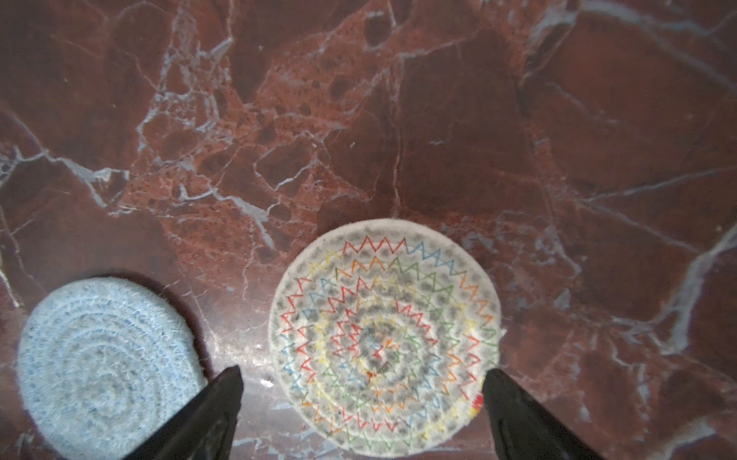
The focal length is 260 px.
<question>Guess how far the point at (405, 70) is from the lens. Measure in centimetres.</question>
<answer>10.6 centimetres</answer>
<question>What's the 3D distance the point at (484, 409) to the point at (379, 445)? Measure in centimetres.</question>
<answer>5.3 centimetres</answer>
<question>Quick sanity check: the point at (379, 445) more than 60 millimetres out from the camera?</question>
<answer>Yes</answer>
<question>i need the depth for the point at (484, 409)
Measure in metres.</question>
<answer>0.123 metres</answer>
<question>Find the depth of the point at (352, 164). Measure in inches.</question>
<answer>4.5 inches</answer>
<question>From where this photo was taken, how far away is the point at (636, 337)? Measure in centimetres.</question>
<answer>11.1 centimetres</answer>
